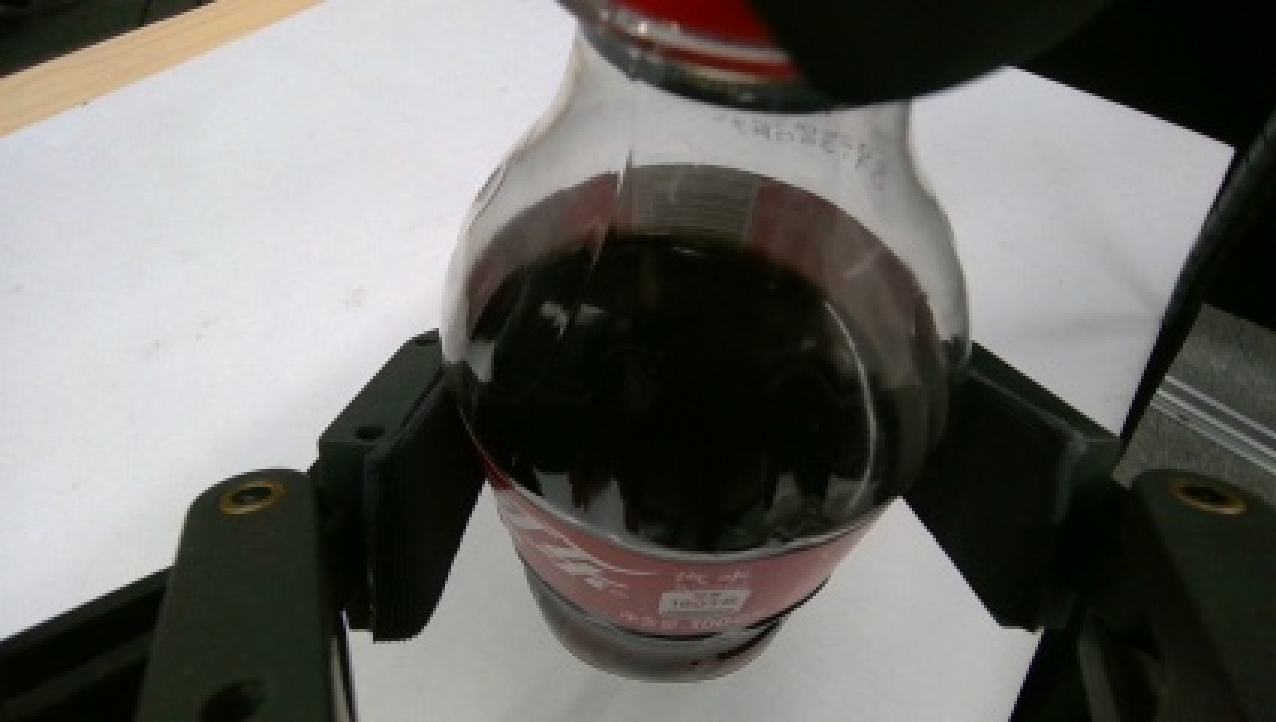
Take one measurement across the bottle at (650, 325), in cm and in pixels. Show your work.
Real size ~ 6.1 cm
Edge pixels: (465, 241), (928, 451)
Size in the image = sqrt((928 - 465)**2 + (451 - 241)**2) = 508 px
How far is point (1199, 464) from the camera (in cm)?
82.3
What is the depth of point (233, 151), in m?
0.323
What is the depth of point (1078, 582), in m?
0.075
